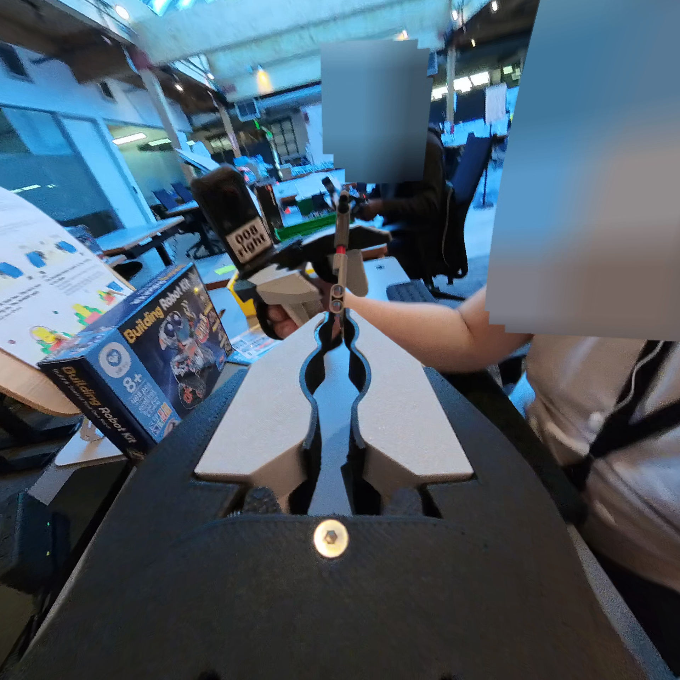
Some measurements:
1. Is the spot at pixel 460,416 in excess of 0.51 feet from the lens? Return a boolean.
False
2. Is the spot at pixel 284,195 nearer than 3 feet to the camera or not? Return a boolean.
False
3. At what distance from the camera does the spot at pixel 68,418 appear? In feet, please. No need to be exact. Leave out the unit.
6
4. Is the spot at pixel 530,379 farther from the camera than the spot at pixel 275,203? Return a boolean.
False
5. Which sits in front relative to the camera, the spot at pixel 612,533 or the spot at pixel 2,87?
spot at pixel 612,533
